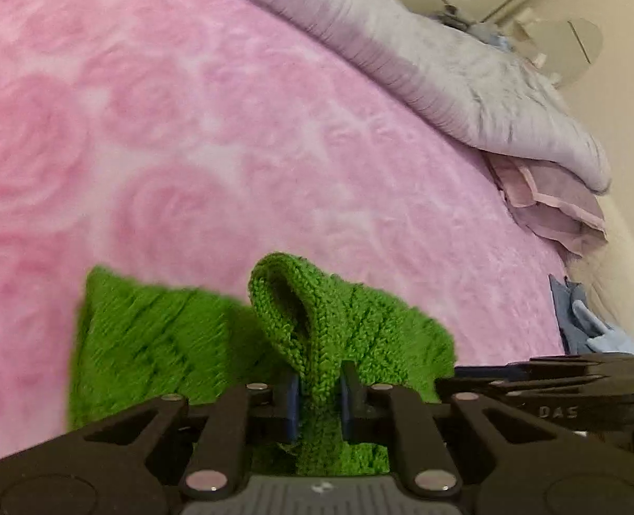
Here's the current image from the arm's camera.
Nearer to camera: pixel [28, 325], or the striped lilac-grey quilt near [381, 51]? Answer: pixel [28, 325]
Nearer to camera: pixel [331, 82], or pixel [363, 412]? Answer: pixel [363, 412]
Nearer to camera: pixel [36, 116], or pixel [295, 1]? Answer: pixel [36, 116]
